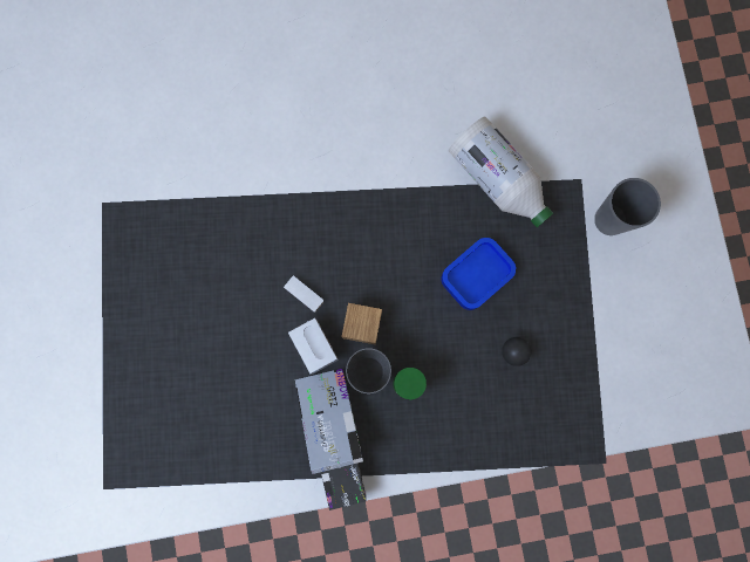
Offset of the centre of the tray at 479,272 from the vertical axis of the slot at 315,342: 24 cm
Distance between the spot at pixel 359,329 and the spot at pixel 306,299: 9 cm
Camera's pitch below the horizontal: 82°
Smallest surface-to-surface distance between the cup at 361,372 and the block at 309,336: 2 cm
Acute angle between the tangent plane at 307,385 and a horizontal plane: 27°
